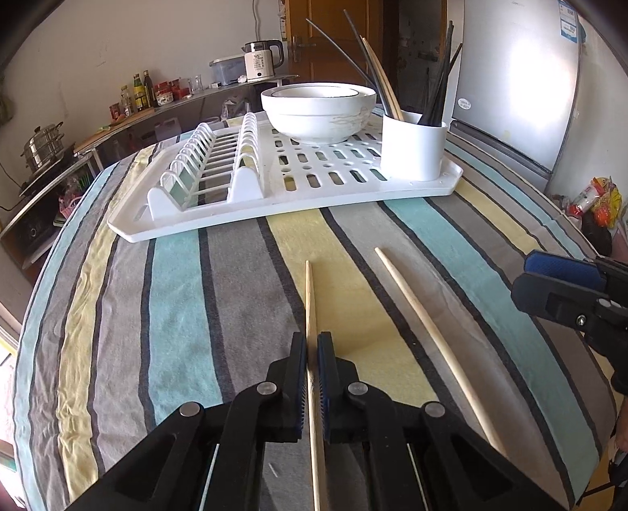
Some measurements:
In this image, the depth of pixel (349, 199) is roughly 200 millimetres.
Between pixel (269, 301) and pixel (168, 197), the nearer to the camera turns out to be pixel (269, 301).
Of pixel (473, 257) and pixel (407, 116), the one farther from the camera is pixel (407, 116).
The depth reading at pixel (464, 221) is 203 millimetres.
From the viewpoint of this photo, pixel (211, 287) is 156 millimetres away.
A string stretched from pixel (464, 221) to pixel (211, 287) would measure 222 millimetres.
